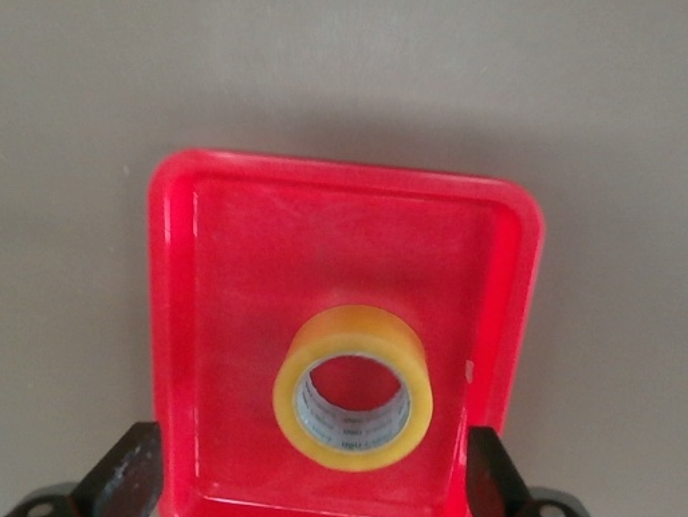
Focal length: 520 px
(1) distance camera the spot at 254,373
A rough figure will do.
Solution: 424 millimeters
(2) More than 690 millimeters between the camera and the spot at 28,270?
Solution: No
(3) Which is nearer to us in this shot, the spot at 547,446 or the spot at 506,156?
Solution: The spot at 506,156
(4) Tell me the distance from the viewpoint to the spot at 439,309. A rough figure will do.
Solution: 394 millimeters
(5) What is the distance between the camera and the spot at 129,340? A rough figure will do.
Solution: 423 millimeters
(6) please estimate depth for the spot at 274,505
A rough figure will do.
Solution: 461 millimeters
